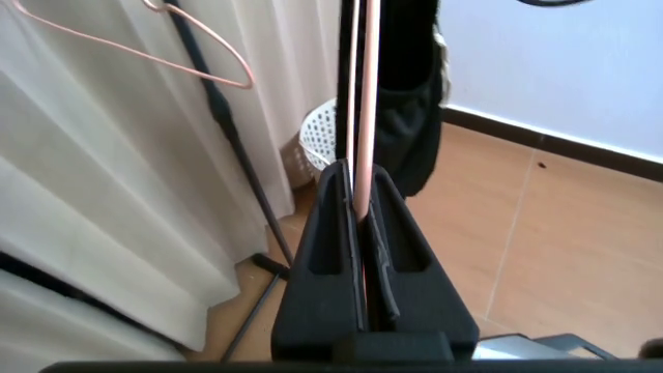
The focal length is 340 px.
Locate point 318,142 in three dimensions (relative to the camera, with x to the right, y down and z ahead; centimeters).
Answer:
(-4.0, -17.8, 133.3)

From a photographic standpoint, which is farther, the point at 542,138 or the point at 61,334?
the point at 542,138

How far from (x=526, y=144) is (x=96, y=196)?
153.3 centimetres

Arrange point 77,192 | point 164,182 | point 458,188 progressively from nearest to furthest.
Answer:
point 77,192 < point 164,182 < point 458,188

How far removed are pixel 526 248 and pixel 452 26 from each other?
0.879 m

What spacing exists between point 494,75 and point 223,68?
108.5cm

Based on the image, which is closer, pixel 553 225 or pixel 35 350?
pixel 35 350

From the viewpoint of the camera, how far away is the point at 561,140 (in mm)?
1348

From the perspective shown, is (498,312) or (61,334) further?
(498,312)

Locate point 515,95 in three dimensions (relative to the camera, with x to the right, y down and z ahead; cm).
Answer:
(75.7, -37.3, 136.4)

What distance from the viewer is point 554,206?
1253mm

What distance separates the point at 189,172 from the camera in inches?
32.92

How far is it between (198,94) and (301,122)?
0.525 m

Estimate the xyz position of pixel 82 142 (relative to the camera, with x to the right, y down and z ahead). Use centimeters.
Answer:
(-41.0, -7.6, 55.9)

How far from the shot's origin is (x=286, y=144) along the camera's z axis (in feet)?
3.948

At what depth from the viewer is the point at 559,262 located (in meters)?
1.120

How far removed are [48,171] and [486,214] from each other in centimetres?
128.5

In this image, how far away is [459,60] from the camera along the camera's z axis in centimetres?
139.9

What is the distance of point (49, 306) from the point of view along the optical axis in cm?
59.8

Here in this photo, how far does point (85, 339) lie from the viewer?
2.290ft

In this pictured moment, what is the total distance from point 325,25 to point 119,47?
0.611 metres

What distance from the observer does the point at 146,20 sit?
0.588 m

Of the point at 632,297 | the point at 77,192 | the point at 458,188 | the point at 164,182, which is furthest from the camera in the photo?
the point at 458,188
